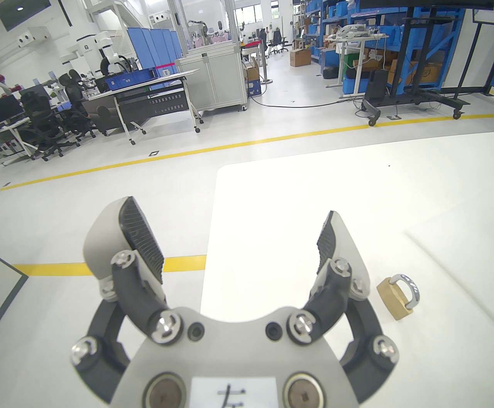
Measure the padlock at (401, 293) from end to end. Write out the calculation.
Actual size ≈ 4.5 cm
Endpoints: (384, 304), (416, 285)
Apparent size = sqrt((416 - 384)^2 + (304 - 285)^2) = 37 px
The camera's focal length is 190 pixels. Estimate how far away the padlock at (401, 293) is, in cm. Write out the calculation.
Depth = focal length * actual size / apparent size = 190 * 4.5 / 37 = 23.1 cm
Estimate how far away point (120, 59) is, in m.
3.048
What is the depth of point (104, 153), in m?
2.998
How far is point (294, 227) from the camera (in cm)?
34.7
